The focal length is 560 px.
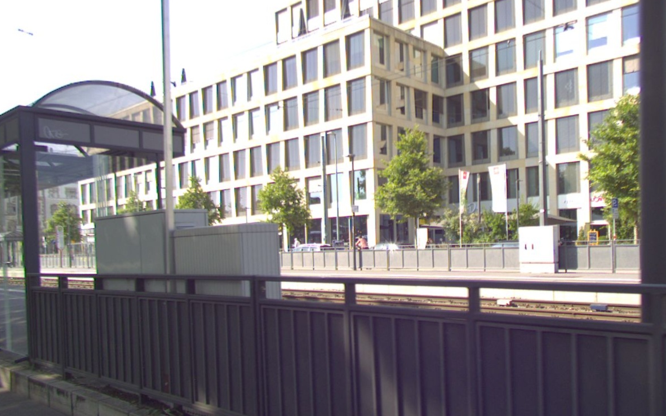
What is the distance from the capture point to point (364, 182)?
1847 inches

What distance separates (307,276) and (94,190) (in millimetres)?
4318

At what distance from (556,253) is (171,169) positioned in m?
15.1

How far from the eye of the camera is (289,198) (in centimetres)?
4345

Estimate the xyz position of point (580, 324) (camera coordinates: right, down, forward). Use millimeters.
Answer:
(4250, 1938, 9278)

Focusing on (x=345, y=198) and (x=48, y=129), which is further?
(x=345, y=198)

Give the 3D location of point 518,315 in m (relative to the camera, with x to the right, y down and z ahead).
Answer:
(3.63, 2.05, 10.68)

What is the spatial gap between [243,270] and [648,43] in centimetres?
233

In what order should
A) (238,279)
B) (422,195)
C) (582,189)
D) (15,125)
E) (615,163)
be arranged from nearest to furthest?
(238,279) < (15,125) < (615,163) < (422,195) < (582,189)

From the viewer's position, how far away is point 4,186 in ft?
20.8

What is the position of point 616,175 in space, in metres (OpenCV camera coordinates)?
(12.92, -1.47, 24.98)

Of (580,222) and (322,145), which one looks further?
(322,145)

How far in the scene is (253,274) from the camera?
3281mm

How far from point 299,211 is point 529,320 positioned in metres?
33.8

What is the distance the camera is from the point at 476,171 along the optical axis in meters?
51.2

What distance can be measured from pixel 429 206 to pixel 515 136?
65.4ft

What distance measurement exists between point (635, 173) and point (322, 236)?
29.8m

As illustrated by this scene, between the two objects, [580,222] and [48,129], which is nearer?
[48,129]

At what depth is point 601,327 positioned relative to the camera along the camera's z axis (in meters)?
8.86

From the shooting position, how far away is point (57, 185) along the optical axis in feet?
33.1

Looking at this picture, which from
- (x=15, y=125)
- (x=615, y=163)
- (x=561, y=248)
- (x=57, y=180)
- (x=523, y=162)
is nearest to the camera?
(x=15, y=125)

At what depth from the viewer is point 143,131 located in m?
6.77

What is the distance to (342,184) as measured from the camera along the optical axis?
160 feet
